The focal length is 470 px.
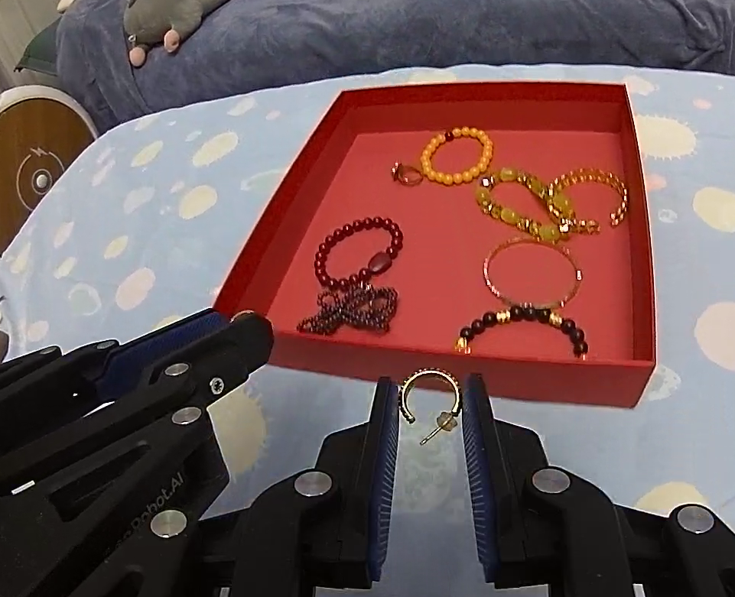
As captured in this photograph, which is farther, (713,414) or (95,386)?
(713,414)

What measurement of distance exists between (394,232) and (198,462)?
0.256 m

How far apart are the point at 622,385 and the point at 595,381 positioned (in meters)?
0.014

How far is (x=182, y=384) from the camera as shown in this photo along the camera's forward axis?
111 millimetres

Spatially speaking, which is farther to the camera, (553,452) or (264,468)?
(264,468)

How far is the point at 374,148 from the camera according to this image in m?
0.403

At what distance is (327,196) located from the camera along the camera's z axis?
0.383 metres

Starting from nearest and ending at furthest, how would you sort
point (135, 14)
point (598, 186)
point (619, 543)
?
1. point (619, 543)
2. point (598, 186)
3. point (135, 14)

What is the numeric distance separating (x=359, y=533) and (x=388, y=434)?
0.030 meters

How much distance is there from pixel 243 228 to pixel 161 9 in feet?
3.209

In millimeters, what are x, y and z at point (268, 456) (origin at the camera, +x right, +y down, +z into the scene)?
(-60, 92, 263)

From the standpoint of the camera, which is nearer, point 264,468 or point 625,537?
point 625,537

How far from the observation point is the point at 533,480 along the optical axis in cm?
7.7

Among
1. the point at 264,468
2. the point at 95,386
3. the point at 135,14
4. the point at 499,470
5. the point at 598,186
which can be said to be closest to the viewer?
the point at 499,470

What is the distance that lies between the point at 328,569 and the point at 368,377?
0.644 ft

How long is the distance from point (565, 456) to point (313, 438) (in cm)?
13.8

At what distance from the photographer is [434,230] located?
326 mm

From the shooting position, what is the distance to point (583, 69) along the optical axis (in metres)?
0.404

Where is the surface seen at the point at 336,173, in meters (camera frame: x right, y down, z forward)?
(-0.027, -0.106, 0.396)

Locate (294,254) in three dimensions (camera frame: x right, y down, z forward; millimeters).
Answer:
(-55, -32, 351)

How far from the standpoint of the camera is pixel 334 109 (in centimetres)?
38.1

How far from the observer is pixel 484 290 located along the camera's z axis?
285 mm

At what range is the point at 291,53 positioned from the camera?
90.1cm
